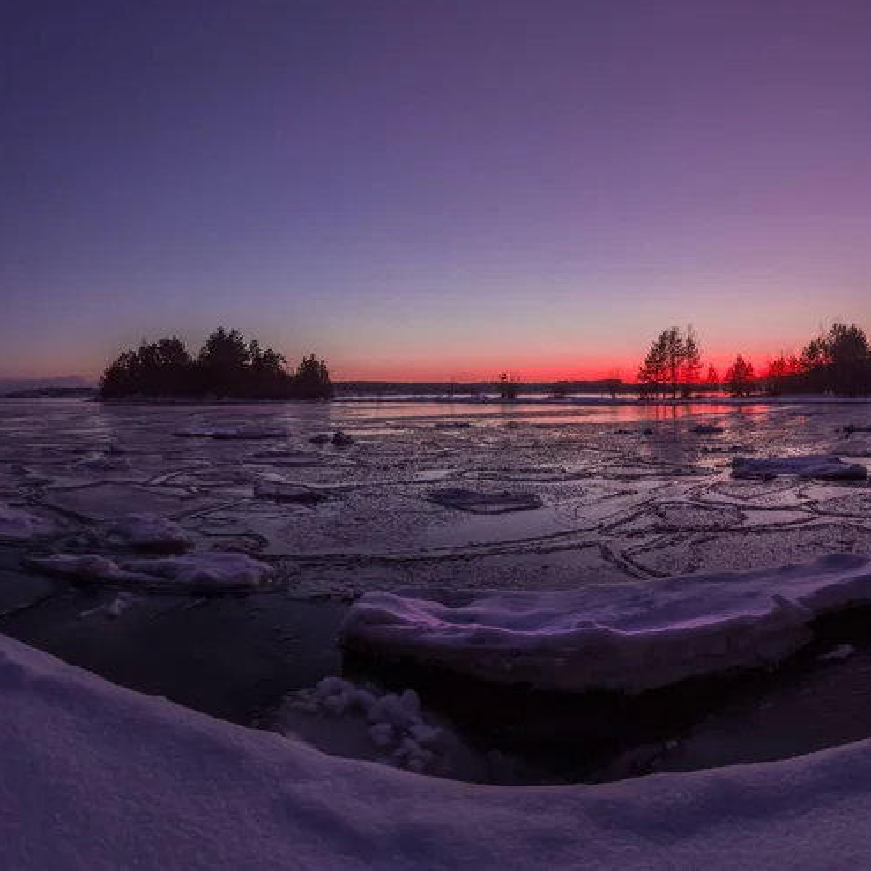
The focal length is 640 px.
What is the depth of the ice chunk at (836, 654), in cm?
401.2
